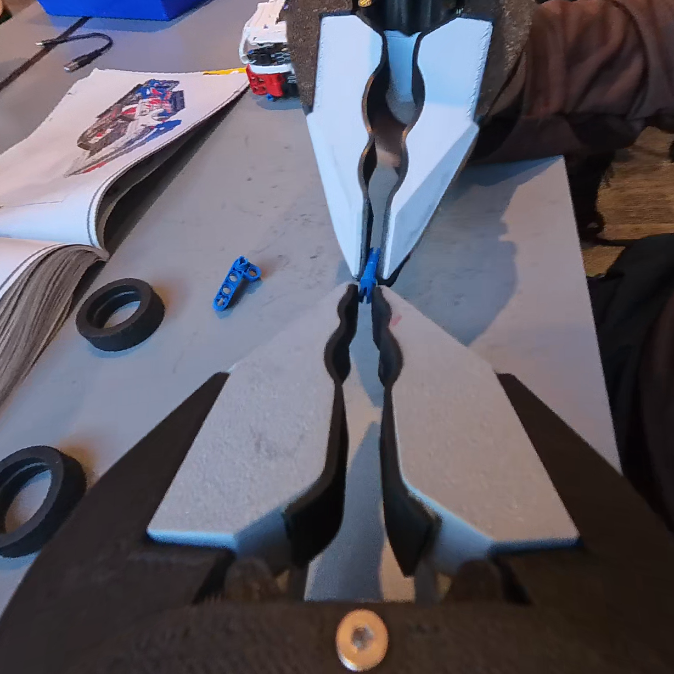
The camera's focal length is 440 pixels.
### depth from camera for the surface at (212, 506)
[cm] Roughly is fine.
Approximately 7 centimeters.

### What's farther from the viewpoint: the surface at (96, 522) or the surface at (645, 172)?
The surface at (645, 172) is further away.

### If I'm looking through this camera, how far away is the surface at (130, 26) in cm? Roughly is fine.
Depth: 59 centimeters.

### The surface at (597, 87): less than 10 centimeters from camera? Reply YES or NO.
NO

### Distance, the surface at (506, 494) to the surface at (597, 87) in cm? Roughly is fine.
About 31 centimeters.

